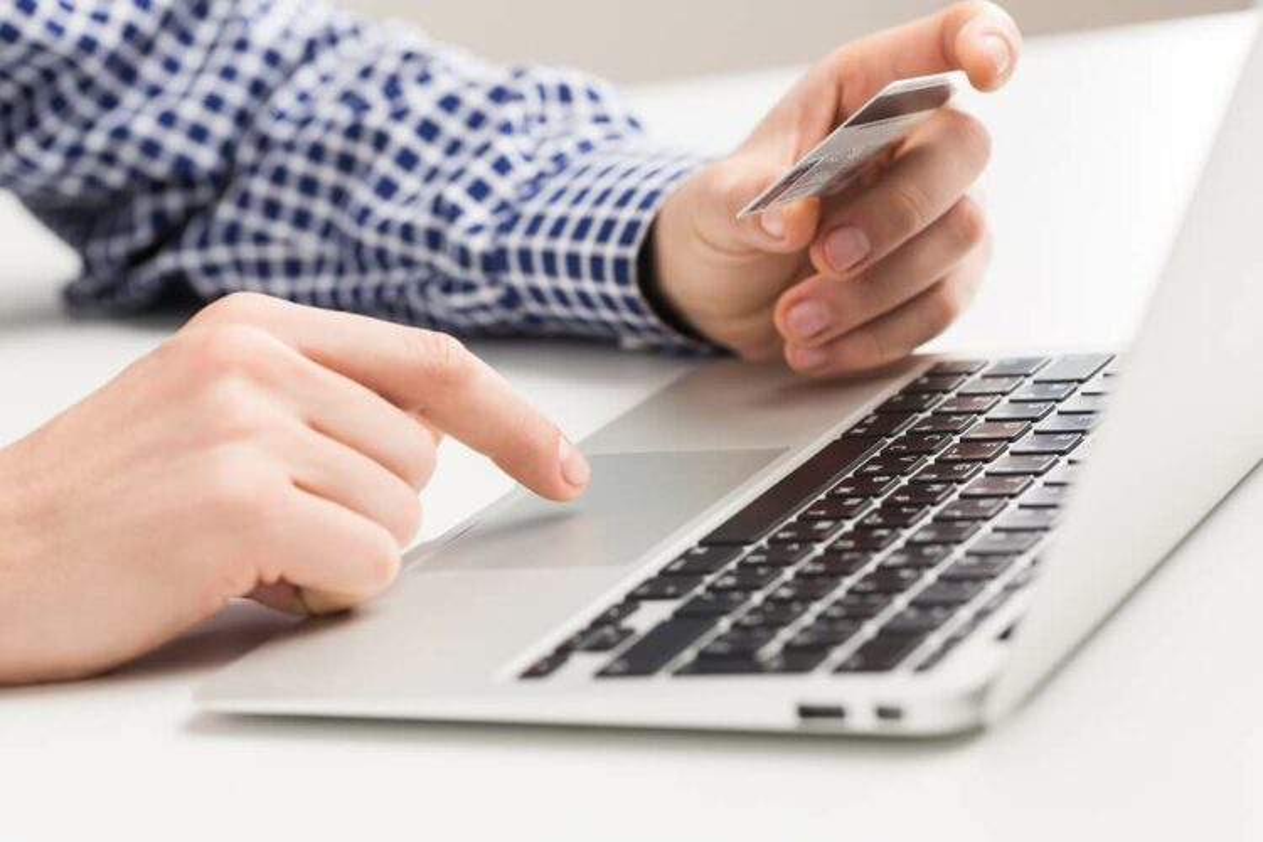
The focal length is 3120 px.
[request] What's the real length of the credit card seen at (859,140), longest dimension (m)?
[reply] 0.084 metres.
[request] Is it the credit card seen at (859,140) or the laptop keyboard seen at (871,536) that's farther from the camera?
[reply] The credit card.
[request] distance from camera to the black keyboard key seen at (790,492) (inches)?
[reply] 35.7 inches.
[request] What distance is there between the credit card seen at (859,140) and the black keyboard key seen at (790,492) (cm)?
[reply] 13.6 centimetres.
